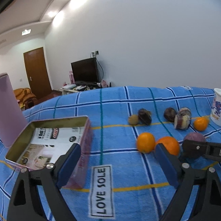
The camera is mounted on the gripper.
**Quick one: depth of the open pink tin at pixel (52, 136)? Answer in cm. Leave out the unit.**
24.7

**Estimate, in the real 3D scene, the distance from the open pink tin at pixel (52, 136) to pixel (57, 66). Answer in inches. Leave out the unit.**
130.9

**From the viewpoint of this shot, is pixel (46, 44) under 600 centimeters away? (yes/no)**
Yes

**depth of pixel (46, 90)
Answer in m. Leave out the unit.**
3.695

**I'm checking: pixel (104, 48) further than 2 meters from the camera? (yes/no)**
No

